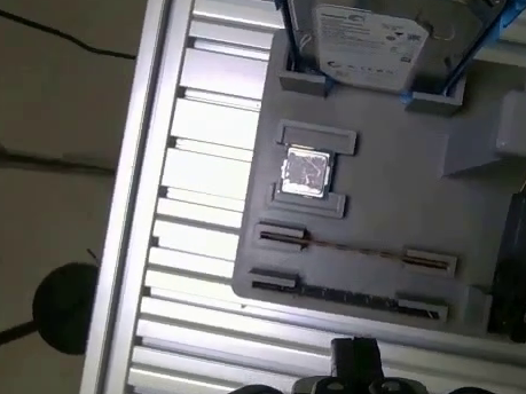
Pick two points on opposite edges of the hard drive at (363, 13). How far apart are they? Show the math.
Physical span ≈ 11.0 cm
Edges: (276, 3), (500, 30)
Apparent span = √((500 − 276)² + (30 − 3)²) = 226 px
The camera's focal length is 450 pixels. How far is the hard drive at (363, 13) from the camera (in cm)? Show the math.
Depth = focal length × physical span / apparent span = 450 × 11.0 / 226 = 21.9 cm
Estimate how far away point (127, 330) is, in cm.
35.4
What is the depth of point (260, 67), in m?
0.35
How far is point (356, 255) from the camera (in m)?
0.34
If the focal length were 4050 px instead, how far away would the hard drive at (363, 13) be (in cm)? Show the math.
Depth = focal length × physical span / apparent span = 4050 × 11.0 / 226 = 197.1 cm
